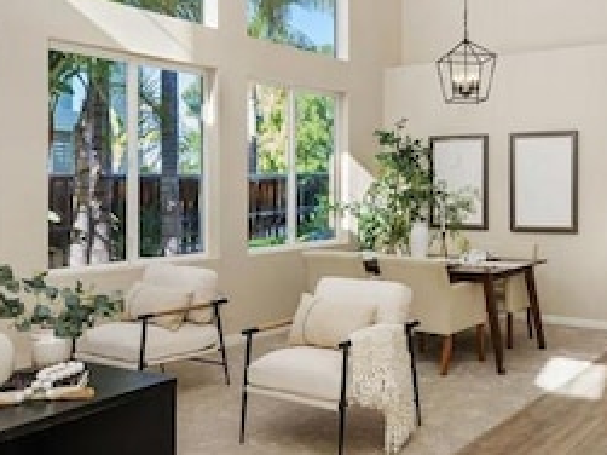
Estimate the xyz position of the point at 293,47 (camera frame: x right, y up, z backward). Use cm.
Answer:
(-7, 188, -750)

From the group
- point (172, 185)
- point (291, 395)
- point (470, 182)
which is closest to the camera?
point (291, 395)

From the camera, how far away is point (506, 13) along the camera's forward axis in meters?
7.83

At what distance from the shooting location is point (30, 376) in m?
3.88

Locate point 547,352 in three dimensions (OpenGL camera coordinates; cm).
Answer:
(209, -105, -607)

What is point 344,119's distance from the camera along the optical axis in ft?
26.7

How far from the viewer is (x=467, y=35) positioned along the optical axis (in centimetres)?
805

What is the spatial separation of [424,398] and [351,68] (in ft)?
14.1

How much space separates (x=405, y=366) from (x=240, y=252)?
10.5ft

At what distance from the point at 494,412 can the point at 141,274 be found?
305cm

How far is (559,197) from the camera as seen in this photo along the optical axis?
23.3 feet

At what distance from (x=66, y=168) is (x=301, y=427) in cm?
279

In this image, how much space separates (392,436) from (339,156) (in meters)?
4.68

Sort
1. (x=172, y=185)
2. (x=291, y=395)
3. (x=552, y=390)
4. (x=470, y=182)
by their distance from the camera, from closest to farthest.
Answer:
(x=291, y=395) → (x=552, y=390) → (x=172, y=185) → (x=470, y=182)

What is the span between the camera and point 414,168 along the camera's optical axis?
6.47 m

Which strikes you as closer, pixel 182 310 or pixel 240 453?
pixel 240 453

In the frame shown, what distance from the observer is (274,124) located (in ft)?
24.4

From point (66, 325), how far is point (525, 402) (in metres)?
2.84

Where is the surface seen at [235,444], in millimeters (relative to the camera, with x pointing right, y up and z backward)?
(-338, -1162, -4174)

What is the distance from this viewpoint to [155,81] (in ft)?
21.0

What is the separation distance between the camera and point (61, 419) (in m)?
3.33

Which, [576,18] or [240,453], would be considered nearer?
[240,453]

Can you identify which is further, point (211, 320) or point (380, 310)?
point (211, 320)
